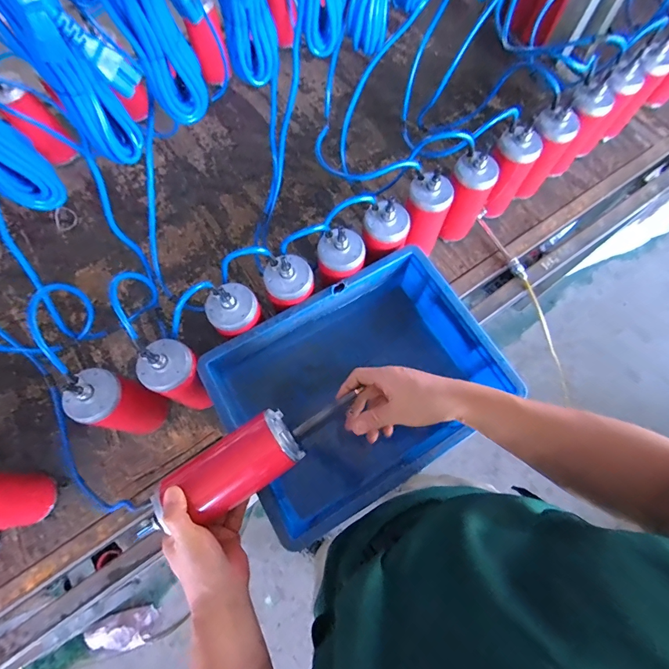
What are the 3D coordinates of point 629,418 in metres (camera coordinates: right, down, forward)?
(1.148, 0.326, 1.429)

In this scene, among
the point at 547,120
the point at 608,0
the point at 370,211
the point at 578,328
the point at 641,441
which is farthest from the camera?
the point at 578,328

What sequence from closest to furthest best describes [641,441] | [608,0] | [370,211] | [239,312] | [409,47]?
[641,441] → [239,312] → [370,211] → [608,0] → [409,47]

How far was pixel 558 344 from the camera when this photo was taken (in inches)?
58.43

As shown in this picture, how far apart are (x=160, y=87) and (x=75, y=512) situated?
0.645 metres

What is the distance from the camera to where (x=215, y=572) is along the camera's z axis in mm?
400

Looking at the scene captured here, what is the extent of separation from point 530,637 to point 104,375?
0.536 meters

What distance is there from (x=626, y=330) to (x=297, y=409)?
1.567m

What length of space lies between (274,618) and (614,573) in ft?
4.276

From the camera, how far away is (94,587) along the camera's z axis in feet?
1.894

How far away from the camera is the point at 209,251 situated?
77.0cm

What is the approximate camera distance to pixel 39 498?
597mm

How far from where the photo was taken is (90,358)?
2.265 feet

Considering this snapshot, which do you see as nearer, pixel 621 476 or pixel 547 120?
pixel 621 476

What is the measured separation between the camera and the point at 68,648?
4.011ft

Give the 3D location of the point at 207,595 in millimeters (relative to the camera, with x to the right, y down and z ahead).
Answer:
(-133, 273, 384)

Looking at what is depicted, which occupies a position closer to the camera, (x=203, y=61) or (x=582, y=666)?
(x=582, y=666)

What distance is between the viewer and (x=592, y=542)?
24.6 cm

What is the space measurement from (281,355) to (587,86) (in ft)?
2.437

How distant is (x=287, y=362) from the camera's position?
65.2 centimetres

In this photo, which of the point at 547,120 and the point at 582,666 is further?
the point at 547,120

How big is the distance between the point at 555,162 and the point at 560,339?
878 millimetres

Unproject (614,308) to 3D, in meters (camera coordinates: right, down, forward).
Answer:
(1.177, -0.109, 1.545)
